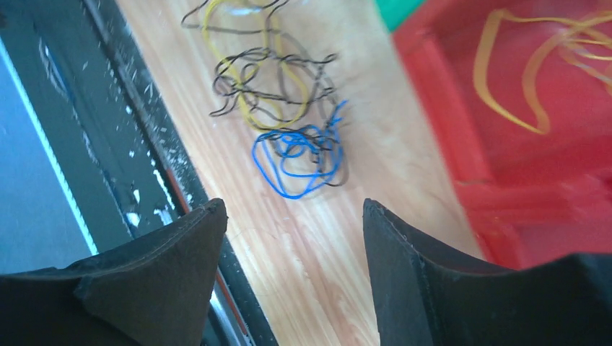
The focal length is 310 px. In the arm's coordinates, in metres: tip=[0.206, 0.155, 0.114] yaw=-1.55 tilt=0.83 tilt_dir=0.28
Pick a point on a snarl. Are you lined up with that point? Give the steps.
Snarl: at (281, 108)
Spot straight below the gripper: (332, 182)
Gap right in the picture: about -0.044 m
Gap up in the picture: about 0.060 m
Picture right, in the arm's axes = (cos(yaw), sin(yaw)) = (cos(-1.55), sin(-1.55)) = (0.021, -1.000)
Picture up, in the arm's axes = (-sin(yaw), cos(yaw)) = (1.000, 0.021)
Move = gap right * picture right + gap up * picture up = -0.044 * (0.021, -1.000) + 0.060 * (1.000, 0.021) = (0.059, 0.045) m
New position = tip + move = (0.206, 0.155) + (0.059, 0.045) = (0.265, 0.200) m
Distance to move = sqrt(0.059^2 + 0.045^2) = 0.074 m
Lined up (within 0.02 m)? 0.074 >= 0.02, so no
